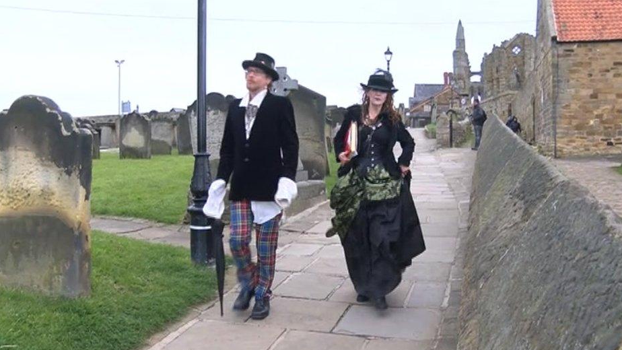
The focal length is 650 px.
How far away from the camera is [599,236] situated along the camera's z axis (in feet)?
5.79

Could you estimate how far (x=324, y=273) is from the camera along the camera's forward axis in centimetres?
637

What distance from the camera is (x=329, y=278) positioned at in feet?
20.2

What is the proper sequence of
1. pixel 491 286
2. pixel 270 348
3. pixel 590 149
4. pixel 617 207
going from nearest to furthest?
pixel 491 286, pixel 270 348, pixel 617 207, pixel 590 149

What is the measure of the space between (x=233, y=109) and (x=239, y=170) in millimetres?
494

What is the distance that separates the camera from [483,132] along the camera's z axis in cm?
1337

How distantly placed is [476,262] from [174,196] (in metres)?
7.97

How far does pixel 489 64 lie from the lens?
1862 inches

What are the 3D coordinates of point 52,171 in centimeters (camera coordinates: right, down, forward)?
(-186, -3, 466)

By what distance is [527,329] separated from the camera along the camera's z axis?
6.08 ft

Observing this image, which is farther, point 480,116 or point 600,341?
point 480,116

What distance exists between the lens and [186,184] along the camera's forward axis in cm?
1244

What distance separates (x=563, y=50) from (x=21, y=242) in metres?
20.5

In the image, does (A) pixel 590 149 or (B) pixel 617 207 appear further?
(A) pixel 590 149

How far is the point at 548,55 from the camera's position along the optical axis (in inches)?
900

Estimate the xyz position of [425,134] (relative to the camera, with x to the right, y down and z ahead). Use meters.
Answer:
(8.12, -2.83, 46.06)

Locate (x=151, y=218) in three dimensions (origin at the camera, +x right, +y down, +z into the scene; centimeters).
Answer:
(-227, 62, 925)

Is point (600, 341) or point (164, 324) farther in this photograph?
point (164, 324)

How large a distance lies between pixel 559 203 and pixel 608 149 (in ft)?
69.3

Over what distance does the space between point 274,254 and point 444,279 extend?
1914mm

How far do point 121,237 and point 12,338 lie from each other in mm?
3651

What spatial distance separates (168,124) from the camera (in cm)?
2391

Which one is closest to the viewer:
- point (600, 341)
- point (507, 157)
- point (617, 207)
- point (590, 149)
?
point (600, 341)
